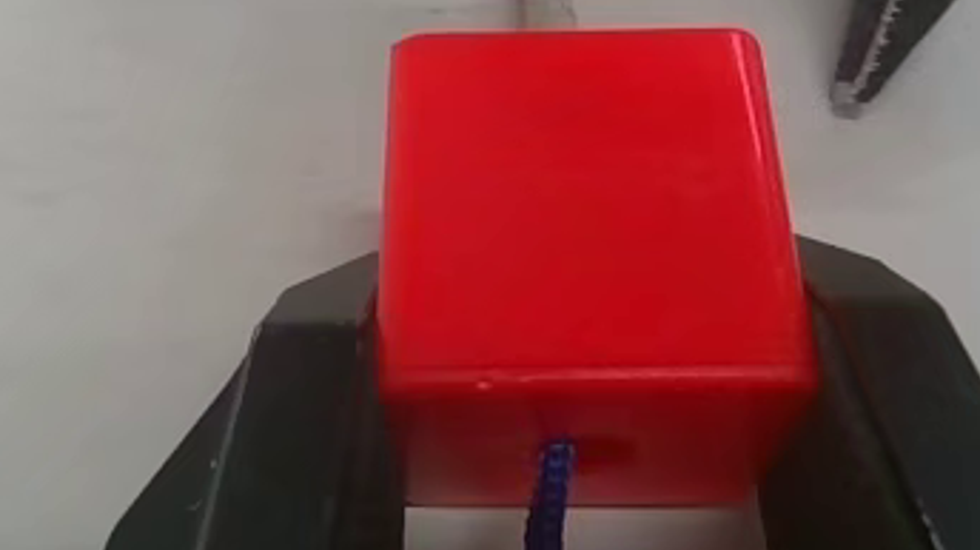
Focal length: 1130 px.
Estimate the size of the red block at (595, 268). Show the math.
Physical size ~ 3.9 cm
Edges: (595, 29), (595, 505)
Apparent size = 505 - 29 = 476 px
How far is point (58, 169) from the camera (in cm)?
11.8
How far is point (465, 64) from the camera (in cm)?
8.7
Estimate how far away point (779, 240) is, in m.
0.077
